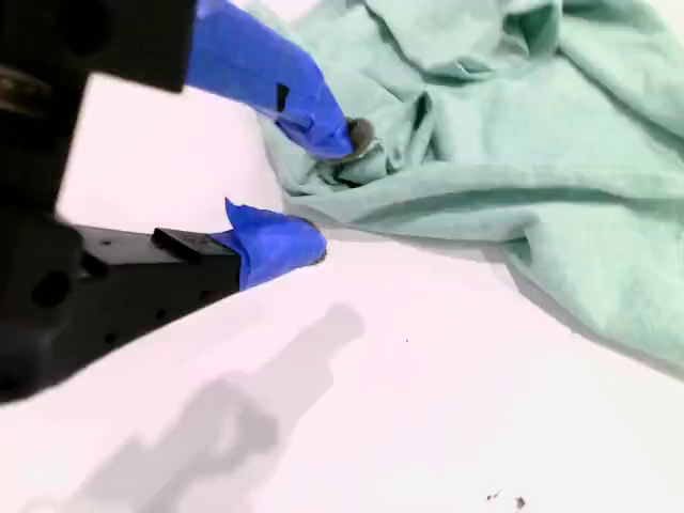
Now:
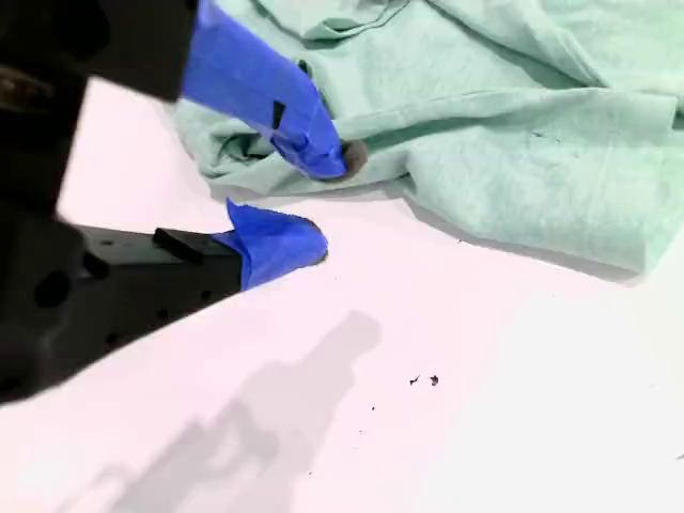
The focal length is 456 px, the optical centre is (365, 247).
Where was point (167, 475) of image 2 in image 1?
out of view
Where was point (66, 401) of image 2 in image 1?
[80, 428]
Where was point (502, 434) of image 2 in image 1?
out of view
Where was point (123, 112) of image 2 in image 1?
[233, 119]
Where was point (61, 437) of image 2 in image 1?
[60, 473]
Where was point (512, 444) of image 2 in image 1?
out of view
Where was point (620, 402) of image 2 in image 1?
out of view
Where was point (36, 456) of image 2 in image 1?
[26, 489]
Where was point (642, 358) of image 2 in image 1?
out of view
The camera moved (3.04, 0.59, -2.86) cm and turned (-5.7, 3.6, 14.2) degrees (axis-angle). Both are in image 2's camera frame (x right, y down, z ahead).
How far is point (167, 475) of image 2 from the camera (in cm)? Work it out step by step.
Match in image 1: out of view, so can't triangulate
Estimated depth: about 15.9 cm
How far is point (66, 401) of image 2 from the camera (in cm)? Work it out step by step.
Match in image 1: (80, 428)
Lens distortion: too large to triangulate
Estimated depth: about 18.4 cm
